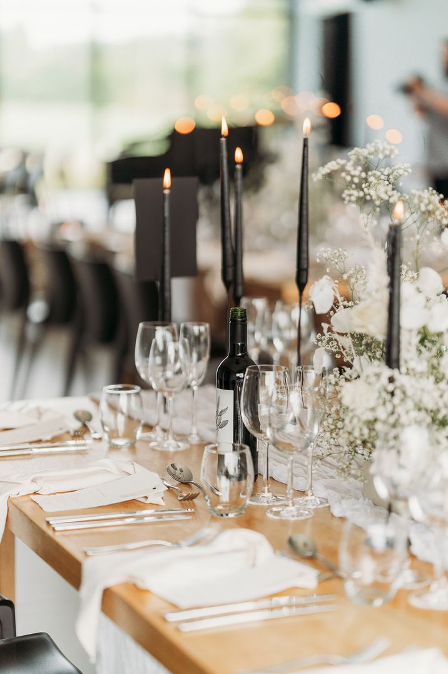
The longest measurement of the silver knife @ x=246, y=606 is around 0.7 feet.
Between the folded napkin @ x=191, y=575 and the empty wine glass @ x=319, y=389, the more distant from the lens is the empty wine glass.
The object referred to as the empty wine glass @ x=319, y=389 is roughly 0.7 feet long.
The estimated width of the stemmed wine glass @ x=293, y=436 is 0.2 feet.
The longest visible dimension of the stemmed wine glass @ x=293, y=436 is 0.7 feet.
